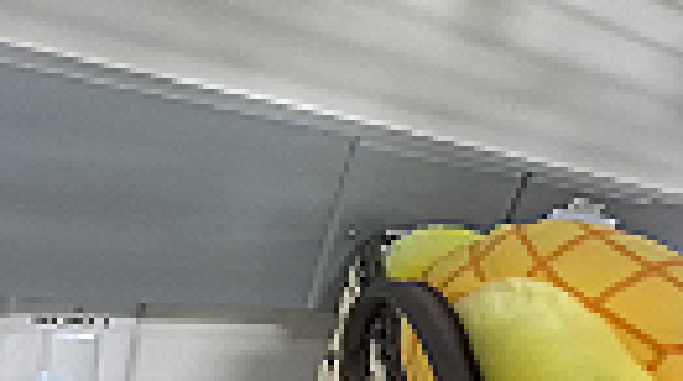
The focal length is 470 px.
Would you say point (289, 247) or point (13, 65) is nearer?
point (13, 65)

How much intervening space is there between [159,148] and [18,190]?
2.74 inches

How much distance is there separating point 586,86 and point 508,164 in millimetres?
106

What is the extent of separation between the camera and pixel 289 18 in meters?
0.284

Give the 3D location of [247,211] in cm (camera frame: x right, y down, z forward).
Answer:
(-5.4, 1.2, 27.0)

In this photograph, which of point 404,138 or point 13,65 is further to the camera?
point 404,138

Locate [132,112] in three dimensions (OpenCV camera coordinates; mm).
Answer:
(-103, -39, 233)

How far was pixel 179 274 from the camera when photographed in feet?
0.889

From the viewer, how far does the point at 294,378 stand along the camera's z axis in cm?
38.6

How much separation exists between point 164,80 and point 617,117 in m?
0.355

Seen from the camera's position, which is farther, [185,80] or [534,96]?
[534,96]

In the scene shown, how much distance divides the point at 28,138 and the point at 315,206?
151 millimetres

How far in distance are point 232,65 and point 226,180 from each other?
7.3cm

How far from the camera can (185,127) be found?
0.243 metres

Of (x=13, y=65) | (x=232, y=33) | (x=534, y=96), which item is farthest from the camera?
(x=534, y=96)

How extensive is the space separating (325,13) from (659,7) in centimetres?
26.5

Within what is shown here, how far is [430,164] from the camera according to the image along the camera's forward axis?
0.979ft

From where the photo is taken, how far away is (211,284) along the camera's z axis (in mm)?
280

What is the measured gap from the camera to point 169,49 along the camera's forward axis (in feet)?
0.886

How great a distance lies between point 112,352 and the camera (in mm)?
321

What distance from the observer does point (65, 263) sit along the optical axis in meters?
0.247

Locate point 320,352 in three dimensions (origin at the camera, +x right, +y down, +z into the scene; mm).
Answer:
(-17, 135, 385)

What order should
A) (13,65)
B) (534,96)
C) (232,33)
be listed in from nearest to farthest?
(13,65)
(232,33)
(534,96)
